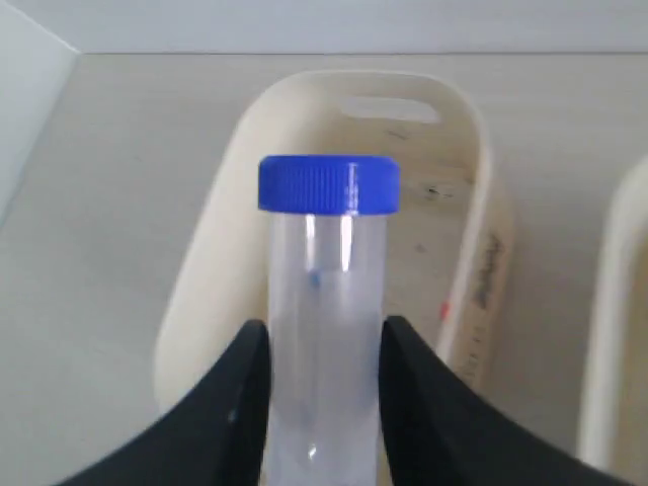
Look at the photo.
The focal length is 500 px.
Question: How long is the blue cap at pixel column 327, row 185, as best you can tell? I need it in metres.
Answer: About 0.030 metres.

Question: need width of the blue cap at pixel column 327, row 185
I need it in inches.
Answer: About 0.5 inches.

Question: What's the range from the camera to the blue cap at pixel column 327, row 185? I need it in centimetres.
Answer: About 9.6 centimetres.

